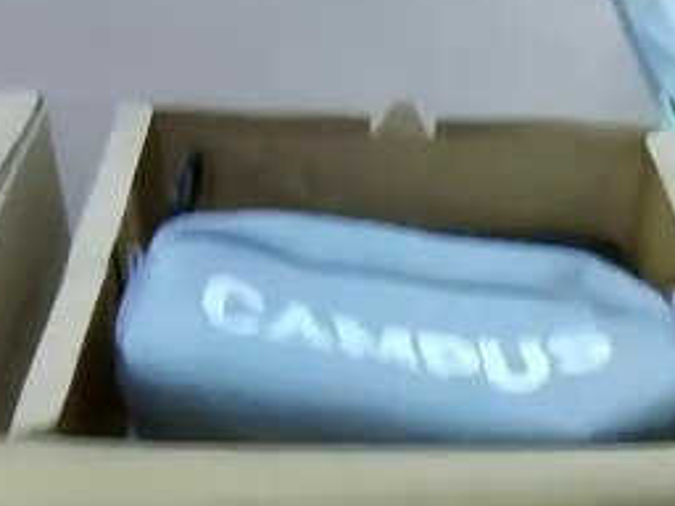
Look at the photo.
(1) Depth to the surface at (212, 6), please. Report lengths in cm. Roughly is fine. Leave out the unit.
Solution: 65
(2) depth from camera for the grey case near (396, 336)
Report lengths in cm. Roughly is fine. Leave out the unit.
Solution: 33
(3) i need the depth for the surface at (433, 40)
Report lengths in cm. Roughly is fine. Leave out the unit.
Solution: 62
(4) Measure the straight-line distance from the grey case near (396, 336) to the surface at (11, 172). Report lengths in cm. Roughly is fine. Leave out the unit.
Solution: 16
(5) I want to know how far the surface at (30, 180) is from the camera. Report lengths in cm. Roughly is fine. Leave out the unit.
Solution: 38
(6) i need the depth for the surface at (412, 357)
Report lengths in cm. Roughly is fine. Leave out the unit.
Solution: 32
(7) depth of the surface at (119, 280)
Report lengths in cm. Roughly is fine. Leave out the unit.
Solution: 36
